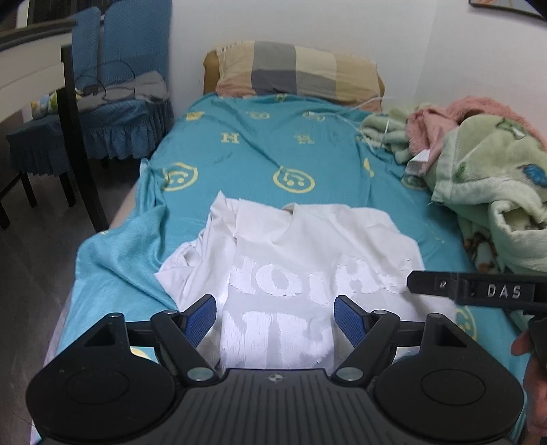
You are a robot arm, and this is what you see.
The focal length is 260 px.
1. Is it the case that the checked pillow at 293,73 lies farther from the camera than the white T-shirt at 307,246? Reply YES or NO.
YES
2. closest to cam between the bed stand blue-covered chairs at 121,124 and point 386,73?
The bed stand blue-covered chairs at 121,124
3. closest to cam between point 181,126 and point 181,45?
Point 181,126
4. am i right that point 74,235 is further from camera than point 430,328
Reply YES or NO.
YES
